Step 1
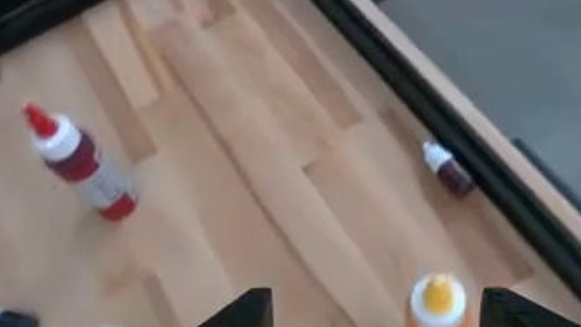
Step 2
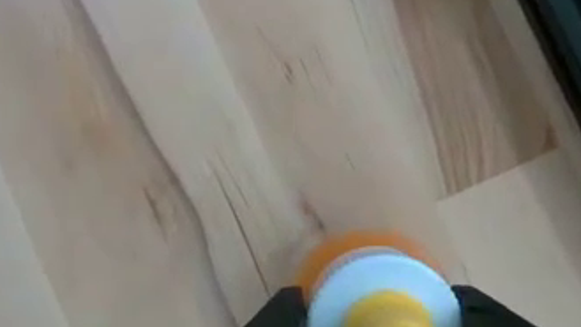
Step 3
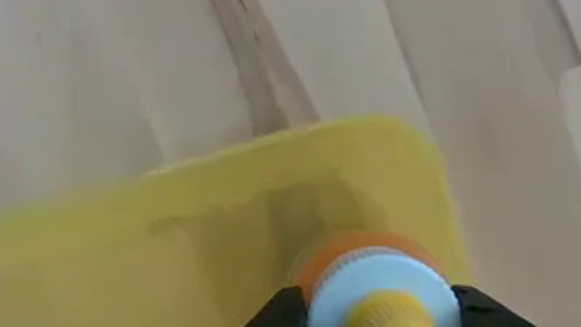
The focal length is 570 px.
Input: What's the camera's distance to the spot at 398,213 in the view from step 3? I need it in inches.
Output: 7.5in
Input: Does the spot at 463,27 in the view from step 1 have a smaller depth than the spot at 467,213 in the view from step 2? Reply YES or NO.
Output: NO
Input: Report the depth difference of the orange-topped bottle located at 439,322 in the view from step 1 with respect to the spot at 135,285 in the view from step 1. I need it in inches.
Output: -6.0in
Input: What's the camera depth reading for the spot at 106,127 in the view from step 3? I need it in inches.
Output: 7.9in
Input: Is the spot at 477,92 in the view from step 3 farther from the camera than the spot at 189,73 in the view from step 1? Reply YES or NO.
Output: NO
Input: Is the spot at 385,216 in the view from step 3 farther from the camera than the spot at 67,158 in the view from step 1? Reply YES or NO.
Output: NO
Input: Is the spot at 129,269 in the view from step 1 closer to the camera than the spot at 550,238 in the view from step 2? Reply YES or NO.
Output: NO
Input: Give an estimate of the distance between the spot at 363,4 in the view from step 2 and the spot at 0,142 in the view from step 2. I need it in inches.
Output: 5.3in
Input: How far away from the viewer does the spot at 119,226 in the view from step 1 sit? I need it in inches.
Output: 17.7in
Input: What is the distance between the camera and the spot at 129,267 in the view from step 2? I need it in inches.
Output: 7.8in
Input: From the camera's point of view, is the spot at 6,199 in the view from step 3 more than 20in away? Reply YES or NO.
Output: NO
